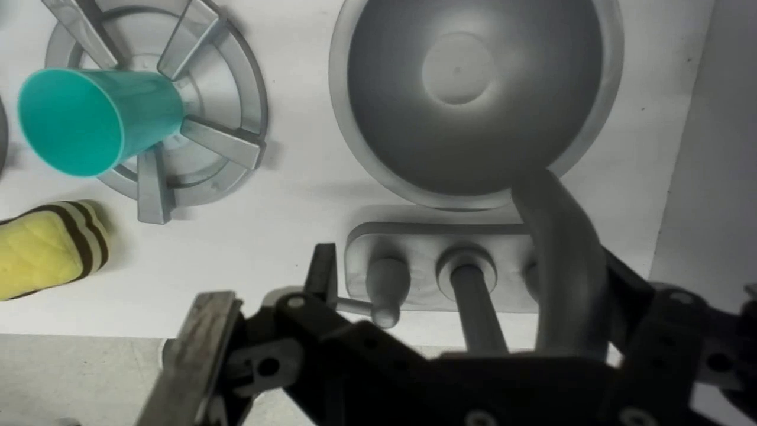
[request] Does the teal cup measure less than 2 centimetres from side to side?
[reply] nope
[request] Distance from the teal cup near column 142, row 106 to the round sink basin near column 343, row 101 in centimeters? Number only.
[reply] 10.5
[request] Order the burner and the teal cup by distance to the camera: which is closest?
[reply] teal cup
